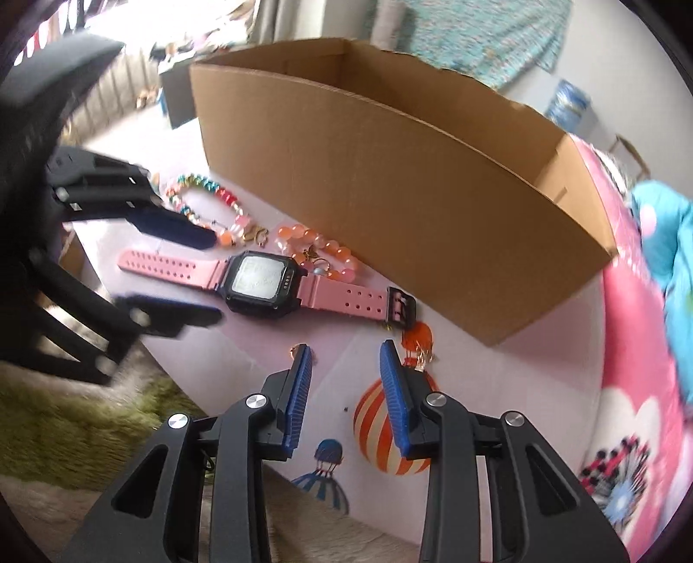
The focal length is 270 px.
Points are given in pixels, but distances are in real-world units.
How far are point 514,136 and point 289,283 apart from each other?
33.2cm

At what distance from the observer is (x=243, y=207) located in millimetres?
210

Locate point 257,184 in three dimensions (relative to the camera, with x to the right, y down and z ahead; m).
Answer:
(-0.072, -0.086, 0.204)

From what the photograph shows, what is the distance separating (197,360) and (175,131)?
0.33m

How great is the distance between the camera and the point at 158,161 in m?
0.23

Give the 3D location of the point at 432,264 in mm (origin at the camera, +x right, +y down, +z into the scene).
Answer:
(54, -13, 155)

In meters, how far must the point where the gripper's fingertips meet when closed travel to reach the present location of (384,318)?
0.05

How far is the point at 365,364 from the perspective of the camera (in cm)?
15.8

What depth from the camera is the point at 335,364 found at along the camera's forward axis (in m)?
0.16

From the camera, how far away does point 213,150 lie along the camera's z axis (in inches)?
8.04

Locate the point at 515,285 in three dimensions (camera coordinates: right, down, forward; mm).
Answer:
(94, -1, 124)

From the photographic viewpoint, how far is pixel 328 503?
0.374ft

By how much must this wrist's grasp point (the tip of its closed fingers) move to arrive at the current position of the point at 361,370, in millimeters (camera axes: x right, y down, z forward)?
(10, 14, 27)

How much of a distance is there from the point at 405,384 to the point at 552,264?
0.301 feet

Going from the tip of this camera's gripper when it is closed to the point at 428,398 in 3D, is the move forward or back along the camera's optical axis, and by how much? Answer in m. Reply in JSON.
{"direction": "back", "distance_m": 0.055}

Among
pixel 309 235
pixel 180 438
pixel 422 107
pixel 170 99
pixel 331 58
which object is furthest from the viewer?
pixel 170 99

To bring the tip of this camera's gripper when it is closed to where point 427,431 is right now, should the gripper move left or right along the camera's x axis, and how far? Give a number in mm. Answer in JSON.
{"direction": "right", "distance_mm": 22}

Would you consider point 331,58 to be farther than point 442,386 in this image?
Yes

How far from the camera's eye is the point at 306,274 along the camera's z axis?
6.68 inches

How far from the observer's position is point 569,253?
88 mm

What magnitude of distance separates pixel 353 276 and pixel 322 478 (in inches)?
5.18

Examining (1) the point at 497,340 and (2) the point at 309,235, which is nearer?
(1) the point at 497,340

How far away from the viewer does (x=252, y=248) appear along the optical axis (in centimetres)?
19.2

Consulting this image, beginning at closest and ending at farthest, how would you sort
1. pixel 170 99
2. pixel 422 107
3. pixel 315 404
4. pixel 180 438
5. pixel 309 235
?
pixel 180 438
pixel 315 404
pixel 309 235
pixel 422 107
pixel 170 99

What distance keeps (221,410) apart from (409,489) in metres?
0.12

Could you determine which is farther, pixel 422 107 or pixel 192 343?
pixel 422 107

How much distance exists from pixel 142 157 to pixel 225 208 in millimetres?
184
